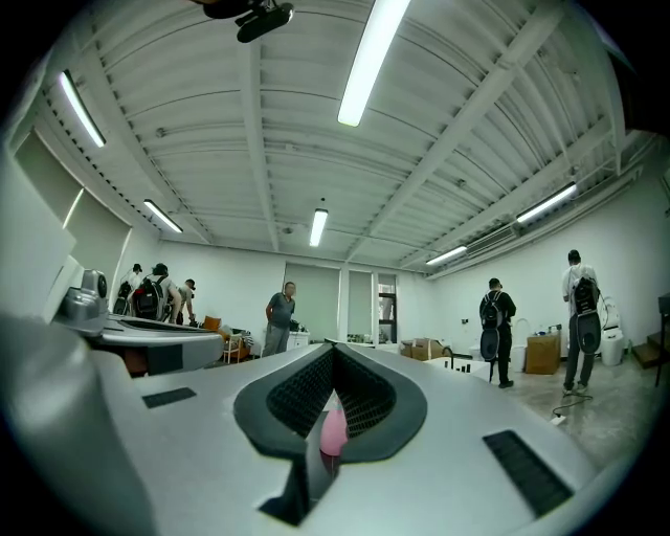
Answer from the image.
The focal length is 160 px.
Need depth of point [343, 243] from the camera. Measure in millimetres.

approximately 3783 mm

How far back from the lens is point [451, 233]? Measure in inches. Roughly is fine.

approximately 114 in

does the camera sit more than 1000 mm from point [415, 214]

yes

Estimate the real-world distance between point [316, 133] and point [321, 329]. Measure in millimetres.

approximately 4000 mm

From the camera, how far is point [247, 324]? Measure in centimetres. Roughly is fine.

approximately 345 cm

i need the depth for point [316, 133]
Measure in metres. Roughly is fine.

approximately 1.36 m

